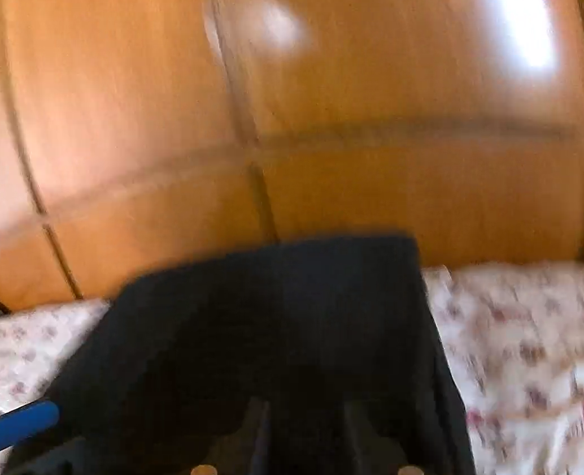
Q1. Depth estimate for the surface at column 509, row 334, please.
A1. About 23.0 centimetres

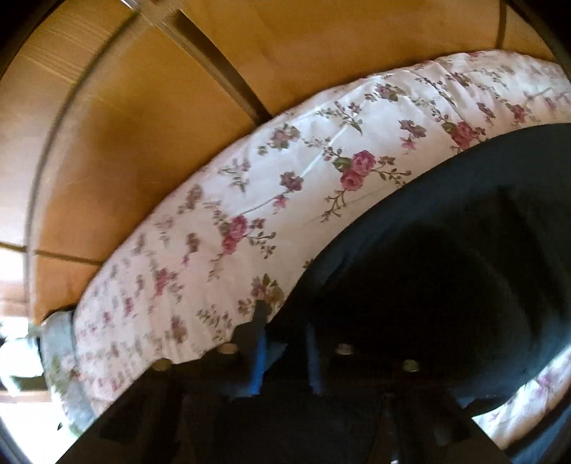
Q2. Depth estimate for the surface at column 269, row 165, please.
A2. About 17.3 centimetres

